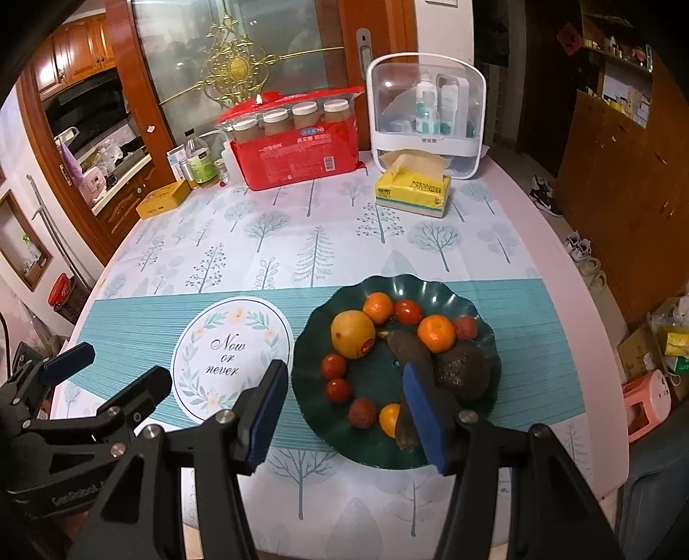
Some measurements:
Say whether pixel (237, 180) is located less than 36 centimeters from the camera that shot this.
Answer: no
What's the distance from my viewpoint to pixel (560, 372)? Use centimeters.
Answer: Its depth is about 25.5 centimeters.
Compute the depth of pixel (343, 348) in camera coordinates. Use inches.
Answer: Roughly 11.2 inches.
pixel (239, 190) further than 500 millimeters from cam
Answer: yes
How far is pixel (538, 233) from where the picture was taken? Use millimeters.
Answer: Somewhere near 412 millimeters.
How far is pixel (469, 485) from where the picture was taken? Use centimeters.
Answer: Somewhere near 4.8 centimeters.
